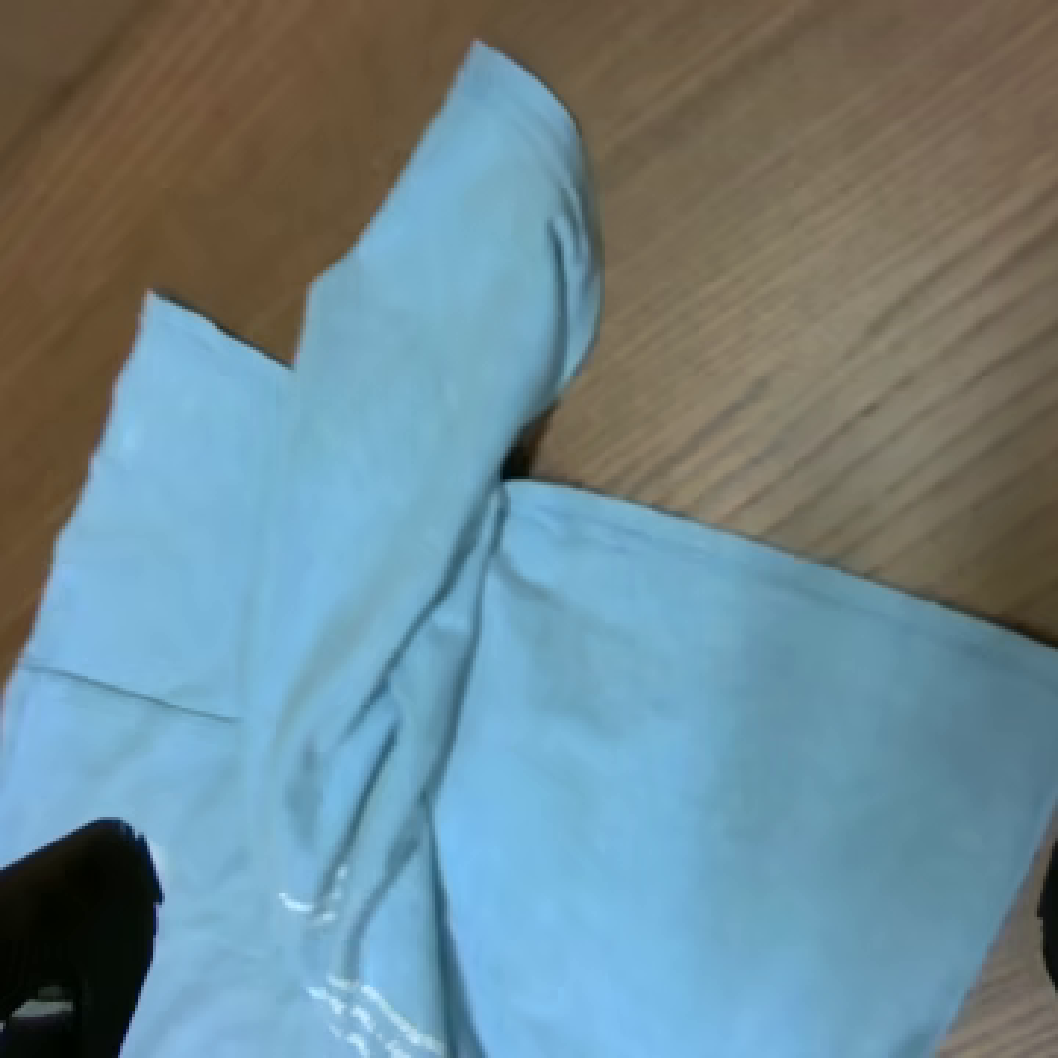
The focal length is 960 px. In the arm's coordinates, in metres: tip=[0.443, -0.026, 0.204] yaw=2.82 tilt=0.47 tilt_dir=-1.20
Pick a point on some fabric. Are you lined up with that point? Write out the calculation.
Fabric: pixel (589, 789)
Where the gripper would land: (813, 593)
Offset right in the picture ~ -0.073 m
Offset up in the picture ~ -0.071 m
Picture right, in the arm's axes = (cos(yaw), sin(yaw)) = (cos(2.82), sin(2.82)) = (-0.949, 0.316)
Picture up, in the arm's axes = (-sin(yaw), cos(yaw)) = (-0.316, -0.949)
Move = offset right * picture right + offset up * picture up = -0.073 * (-0.949, 0.316) + (-0.071) * (-0.316, -0.949) = (0.092, 0.044) m
Target = tip + move = (0.443, -0.026) + (0.092, 0.044) = (0.535, 0.018) m
Length of the move = sqrt(0.092**2 + 0.044**2) = 0.102 m
Lined up (within 0.02 m)? 0.102 >= 0.02, so no
